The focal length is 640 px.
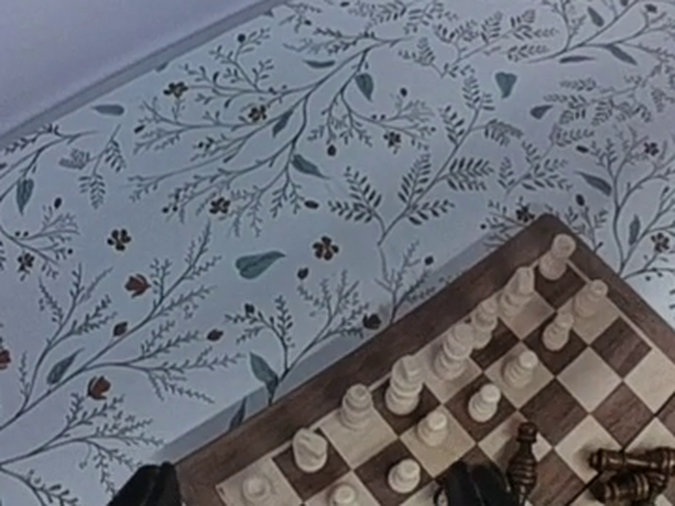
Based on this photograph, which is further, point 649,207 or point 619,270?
point 649,207

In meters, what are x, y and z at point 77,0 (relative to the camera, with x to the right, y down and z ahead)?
(-0.208, -0.198, 0.453)

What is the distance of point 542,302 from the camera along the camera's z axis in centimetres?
37.6

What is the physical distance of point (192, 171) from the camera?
1.492 ft

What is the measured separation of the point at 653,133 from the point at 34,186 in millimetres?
495

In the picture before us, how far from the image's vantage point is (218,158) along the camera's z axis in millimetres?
462

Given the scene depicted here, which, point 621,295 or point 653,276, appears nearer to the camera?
point 621,295

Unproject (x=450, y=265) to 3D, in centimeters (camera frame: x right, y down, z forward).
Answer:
(7.5, 0.9, 41.8)

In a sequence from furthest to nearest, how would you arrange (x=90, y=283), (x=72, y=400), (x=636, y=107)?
1. (x=636, y=107)
2. (x=90, y=283)
3. (x=72, y=400)

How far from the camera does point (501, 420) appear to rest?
1.109 feet

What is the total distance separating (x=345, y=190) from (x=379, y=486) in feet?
0.688

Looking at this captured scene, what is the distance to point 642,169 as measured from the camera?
0.461m

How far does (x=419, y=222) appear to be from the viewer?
43.5cm

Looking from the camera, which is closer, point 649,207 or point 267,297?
point 267,297

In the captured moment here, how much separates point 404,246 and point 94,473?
0.243 metres

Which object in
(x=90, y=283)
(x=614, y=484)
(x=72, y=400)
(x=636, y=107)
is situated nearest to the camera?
(x=614, y=484)

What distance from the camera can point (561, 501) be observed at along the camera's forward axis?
314 mm

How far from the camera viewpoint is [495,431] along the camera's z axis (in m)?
0.336

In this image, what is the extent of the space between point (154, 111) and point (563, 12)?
0.391 meters

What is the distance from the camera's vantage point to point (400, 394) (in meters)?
0.318

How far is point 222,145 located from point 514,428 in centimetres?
28.8

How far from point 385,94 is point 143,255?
0.227m

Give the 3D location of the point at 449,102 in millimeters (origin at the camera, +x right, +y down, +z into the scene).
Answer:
(89, -119, 493)
